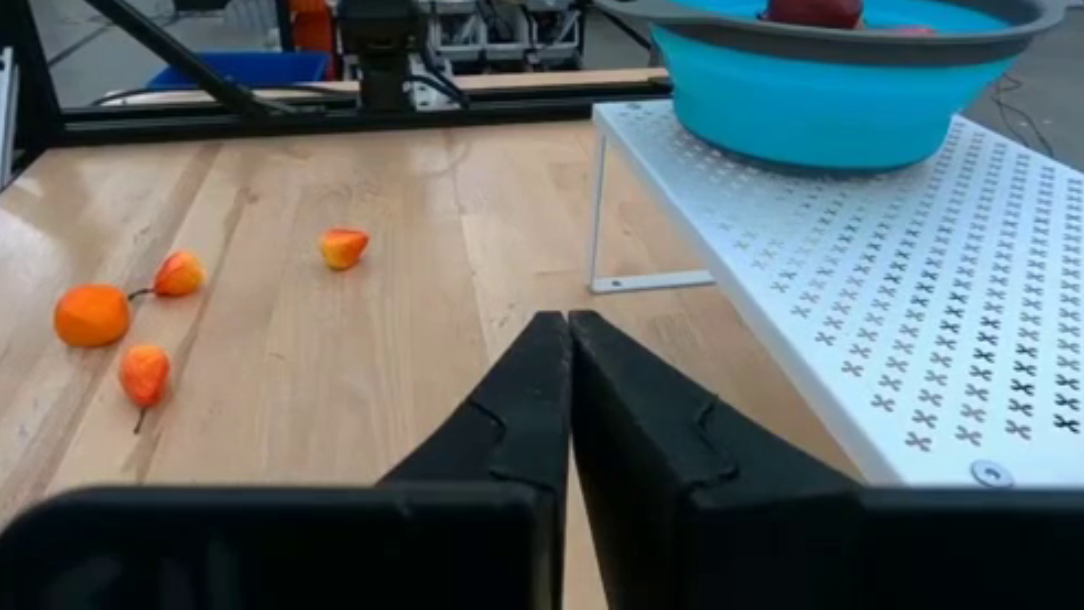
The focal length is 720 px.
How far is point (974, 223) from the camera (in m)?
0.317
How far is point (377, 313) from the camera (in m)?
0.491
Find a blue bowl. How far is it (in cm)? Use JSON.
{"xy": [833, 100], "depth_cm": 31.6}
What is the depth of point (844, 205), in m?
0.332
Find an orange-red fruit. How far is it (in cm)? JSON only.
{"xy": [144, 368], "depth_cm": 40.9}
